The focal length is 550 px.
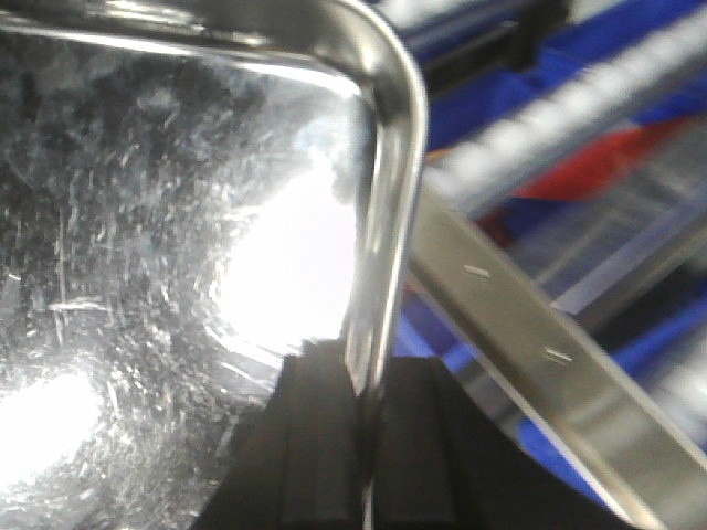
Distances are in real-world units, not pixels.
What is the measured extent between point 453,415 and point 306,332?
0.214 feet

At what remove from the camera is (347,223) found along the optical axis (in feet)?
0.479

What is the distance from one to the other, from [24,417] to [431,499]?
0.122 m

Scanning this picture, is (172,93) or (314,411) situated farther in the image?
(172,93)

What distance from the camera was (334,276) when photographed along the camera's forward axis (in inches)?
5.75

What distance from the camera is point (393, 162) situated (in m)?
0.142

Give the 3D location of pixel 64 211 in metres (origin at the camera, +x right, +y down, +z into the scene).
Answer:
(-0.075, -0.010, 0.144)

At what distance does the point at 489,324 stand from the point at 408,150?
0.182 m

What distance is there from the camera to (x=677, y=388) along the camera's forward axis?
0.299m

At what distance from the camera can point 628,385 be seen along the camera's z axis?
260mm

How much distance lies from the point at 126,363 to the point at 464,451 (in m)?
0.103

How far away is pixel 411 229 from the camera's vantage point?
131 millimetres

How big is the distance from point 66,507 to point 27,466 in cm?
1.5

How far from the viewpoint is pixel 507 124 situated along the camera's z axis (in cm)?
36.1

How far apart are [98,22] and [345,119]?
0.077m

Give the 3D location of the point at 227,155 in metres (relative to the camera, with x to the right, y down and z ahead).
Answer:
(-0.033, -0.025, 0.145)

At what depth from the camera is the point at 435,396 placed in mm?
95

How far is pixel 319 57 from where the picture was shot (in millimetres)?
143

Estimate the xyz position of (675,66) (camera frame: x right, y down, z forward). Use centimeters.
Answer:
(24.4, -13.9, 41.2)

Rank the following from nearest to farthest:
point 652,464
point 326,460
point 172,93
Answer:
point 326,460
point 172,93
point 652,464

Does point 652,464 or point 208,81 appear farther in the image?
point 652,464

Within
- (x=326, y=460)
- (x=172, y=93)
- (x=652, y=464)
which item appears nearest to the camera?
(x=326, y=460)
